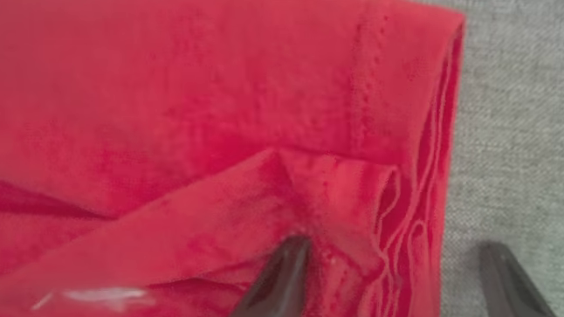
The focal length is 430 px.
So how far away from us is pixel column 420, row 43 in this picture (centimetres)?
Somewhere near 8.4 centimetres.
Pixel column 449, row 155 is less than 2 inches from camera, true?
No
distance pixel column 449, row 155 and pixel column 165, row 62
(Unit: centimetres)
Roughly 6.3 centimetres.
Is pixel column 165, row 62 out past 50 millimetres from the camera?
Yes
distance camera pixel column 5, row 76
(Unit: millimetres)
Pixel column 5, row 76 sits about 112 millimetres away.
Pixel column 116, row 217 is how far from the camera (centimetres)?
The depth is 10.7 centimetres.
